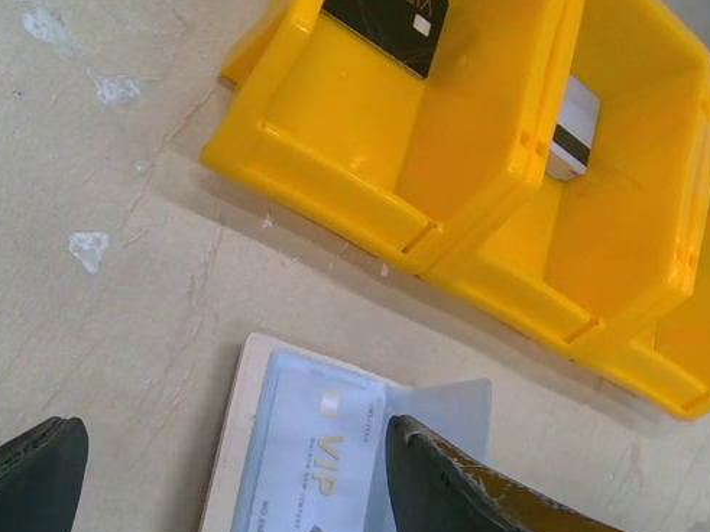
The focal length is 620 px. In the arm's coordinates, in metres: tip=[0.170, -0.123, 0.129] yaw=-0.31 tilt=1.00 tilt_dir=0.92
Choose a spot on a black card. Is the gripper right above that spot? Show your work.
Black card: pixel (389, 6)
Spot straight below the gripper: (106, 410)
Error right in the picture ≈ 0.137 m
Error up in the picture ≈ 0.208 m
Picture right, in the arm's axes = (cos(yaw), sin(yaw)) = (cos(-0.31), sin(-0.31)) = (0.952, -0.305)
Picture up, in the arm's axes = (-sin(yaw), cos(yaw)) = (0.305, 0.952)
Move = error right · picture right + error up · picture up = 0.137 · (0.952, -0.305) + 0.208 · (0.305, 0.952) = (0.194, 0.156) m
New position = tip + move = (0.170, -0.123) + (0.194, 0.156) = (0.364, 0.033) m
Length of the move = √(0.194² + 0.156²) = 0.249 m
Lined up (within 0.02 m)? 0.249 ≥ 0.02, so no
